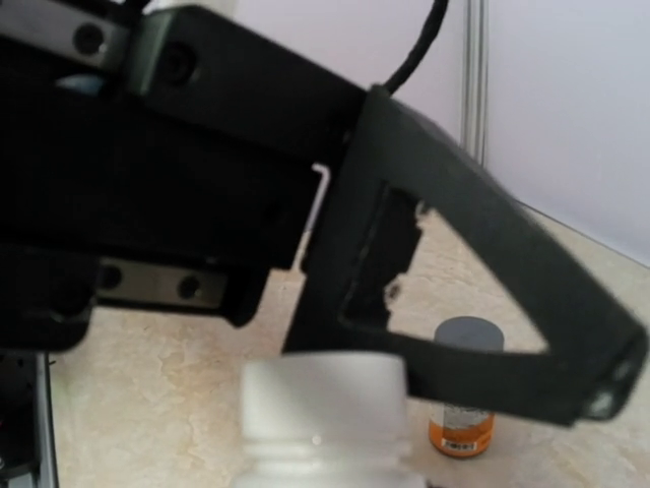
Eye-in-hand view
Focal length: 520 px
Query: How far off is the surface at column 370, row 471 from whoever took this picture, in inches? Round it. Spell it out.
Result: Three inches.
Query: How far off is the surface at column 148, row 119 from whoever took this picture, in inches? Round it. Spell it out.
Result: Three inches.
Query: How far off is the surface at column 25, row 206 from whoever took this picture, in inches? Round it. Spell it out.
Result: Three inches.
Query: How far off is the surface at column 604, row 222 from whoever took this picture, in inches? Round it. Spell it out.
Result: Twenty-eight inches.
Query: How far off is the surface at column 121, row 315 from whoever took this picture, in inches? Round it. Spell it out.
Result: Twenty-four inches.
